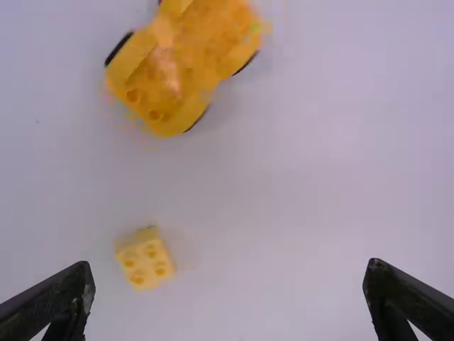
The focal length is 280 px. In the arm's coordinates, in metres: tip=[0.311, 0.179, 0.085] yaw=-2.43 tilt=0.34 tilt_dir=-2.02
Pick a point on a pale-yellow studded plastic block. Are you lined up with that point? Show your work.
Pale-yellow studded plastic block: pixel (145, 261)
Going straight down, the gripper lands at: (178, 172)
Offset right in the image ≈ -0.031 m
Offset up in the image ≈ -0.057 m
Image right, in the arm's axes = (cos(yaw), sin(yaw)) = (cos(-2.43), sin(-2.43)) = (-0.757, -0.653)
Image up, in the arm's axes = (-sin(yaw), cos(yaw)) = (0.653, -0.757)
Move = offset right · image right + offset up · image up = -0.031 · (-0.757, -0.653) + (-0.057) · (0.653, -0.757) = (-0.014, 0.063) m
Goal = tip + move = (0.311, 0.179) + (-0.014, 0.063) = (0.297, 0.242) m
Length of the move = √((-0.014)² + 0.063²) = 0.065 m
Lined up (within 0.02 m)? 0.065 ≥ 0.02, so no
